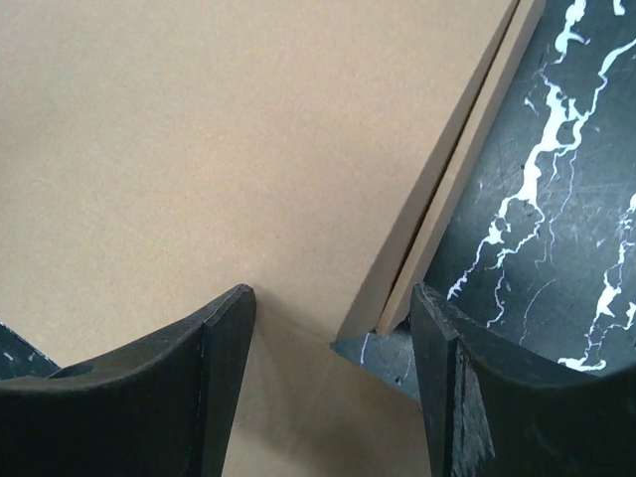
Given 27 centimetres, is the spot at (371, 228) nearer the camera than that?

Yes.

From where the camera sits, does the spot at (82, 75) lie nearer than the spot at (406, 153)?

No.

Distance of the spot at (16, 99) from the lens? Reply in plain English.

About 21.5 centimetres.

How far from the camera would you say the spot at (219, 219) is? Reply in plain English.

The depth is 16.8 centimetres.

What's the depth of the spot at (86, 172) in this frame? Reply in plain English.

About 19.3 centimetres.

Not the pixel distance, the real one: how far is the spot at (16, 99) from the spot at (371, 228)? Reply in plain English.

Roughly 18.4 centimetres in a straight line.

Estimate the distance from the camera to the spot at (575, 261). Reply in plain English.

Depth: 21.6 centimetres.

